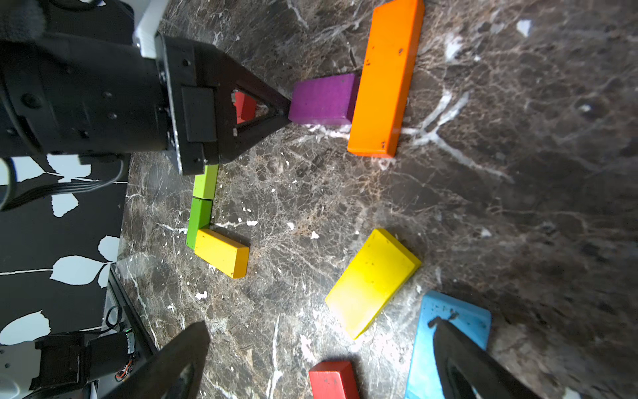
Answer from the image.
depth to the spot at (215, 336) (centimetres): 26.3
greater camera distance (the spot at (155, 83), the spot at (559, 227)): spot at (155, 83)
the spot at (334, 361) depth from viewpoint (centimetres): 16.2
